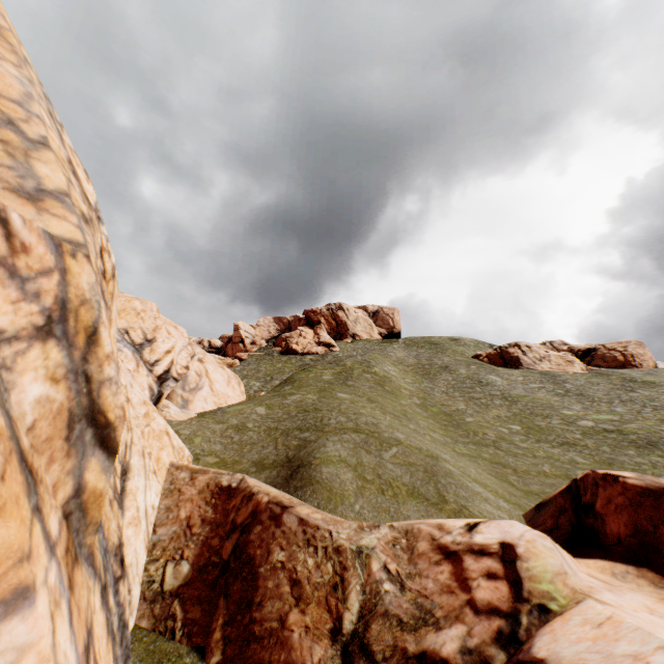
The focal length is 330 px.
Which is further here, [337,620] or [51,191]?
[337,620]

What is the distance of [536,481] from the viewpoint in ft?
56.1

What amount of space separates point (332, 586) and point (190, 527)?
534 cm

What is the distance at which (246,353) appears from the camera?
7281 centimetres

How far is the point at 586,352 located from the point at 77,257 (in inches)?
2765

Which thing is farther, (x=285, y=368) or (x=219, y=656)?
(x=285, y=368)

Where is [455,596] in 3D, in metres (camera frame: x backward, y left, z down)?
(-6.66, -2.49, 5.30)

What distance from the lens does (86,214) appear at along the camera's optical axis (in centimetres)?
589

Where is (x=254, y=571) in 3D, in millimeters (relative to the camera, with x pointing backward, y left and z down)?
(-8023, 1868, 5779)

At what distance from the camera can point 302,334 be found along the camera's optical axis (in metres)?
76.3

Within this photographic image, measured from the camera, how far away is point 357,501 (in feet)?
37.7

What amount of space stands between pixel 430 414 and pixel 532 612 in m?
23.6

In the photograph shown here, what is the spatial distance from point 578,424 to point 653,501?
21.1 metres

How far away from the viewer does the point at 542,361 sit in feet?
184

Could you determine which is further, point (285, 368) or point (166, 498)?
point (285, 368)

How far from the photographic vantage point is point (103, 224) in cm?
784

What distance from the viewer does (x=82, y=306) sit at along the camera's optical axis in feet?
16.1

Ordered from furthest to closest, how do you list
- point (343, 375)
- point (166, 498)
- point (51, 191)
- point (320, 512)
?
point (343, 375)
point (166, 498)
point (320, 512)
point (51, 191)

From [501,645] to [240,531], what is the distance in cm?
659

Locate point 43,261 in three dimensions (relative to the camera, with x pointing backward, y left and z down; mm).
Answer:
(-4152, 3614, -876)

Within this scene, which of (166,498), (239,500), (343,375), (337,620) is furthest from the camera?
(343,375)

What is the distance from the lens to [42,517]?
11.7 feet

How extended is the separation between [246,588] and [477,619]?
5036 mm
